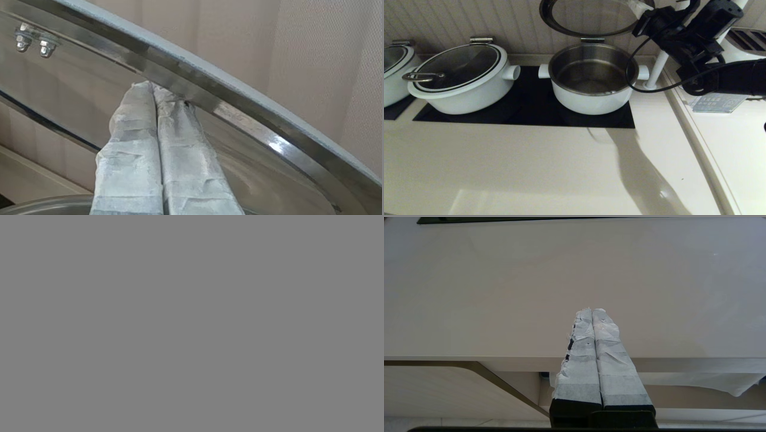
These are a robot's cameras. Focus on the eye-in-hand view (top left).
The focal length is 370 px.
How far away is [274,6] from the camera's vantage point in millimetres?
338

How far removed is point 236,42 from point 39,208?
0.26 m

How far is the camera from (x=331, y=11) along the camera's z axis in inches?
12.47

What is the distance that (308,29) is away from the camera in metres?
0.33

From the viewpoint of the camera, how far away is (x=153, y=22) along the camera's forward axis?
40.6 centimetres

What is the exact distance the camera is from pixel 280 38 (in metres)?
0.34

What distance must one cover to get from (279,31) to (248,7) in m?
0.04

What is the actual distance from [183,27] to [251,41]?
75 mm

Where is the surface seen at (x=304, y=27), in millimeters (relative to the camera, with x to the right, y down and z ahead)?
(93, -68, 330)

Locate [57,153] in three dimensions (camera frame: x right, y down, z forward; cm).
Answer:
(-21.9, 7.6, 57.8)

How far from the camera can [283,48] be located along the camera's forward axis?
34.3 cm

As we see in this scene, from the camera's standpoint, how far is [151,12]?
404mm

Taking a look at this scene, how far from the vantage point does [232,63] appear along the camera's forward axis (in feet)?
1.22

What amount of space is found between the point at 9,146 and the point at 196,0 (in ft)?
1.57

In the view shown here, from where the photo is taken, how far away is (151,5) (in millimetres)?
401

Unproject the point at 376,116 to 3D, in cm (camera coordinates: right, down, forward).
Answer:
(14.5, 0.7, 32.2)

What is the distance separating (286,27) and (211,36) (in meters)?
0.07

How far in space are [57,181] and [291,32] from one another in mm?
430
